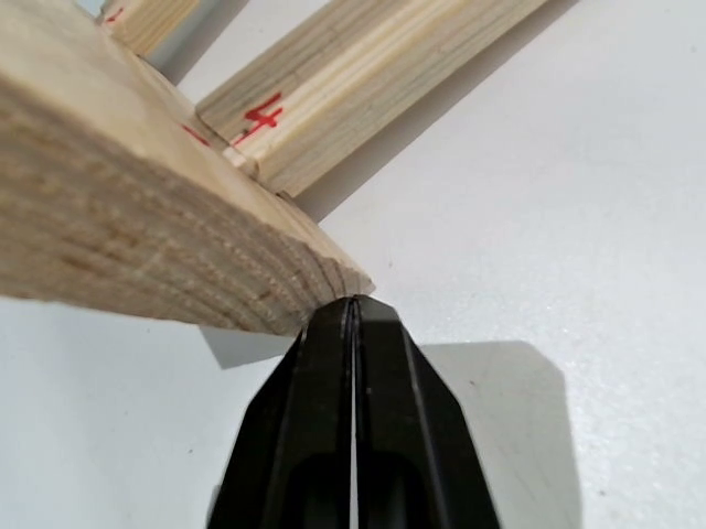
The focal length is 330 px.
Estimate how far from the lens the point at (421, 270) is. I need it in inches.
Around 4 in.
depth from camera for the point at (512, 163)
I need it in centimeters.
Maybe 10 cm.
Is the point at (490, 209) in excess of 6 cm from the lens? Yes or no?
Yes
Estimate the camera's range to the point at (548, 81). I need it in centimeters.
The camera is 10 cm from the point at (548, 81).
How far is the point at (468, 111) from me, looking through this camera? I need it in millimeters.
Maybe 110 mm.
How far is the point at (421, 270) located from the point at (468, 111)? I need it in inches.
I get 2 in.
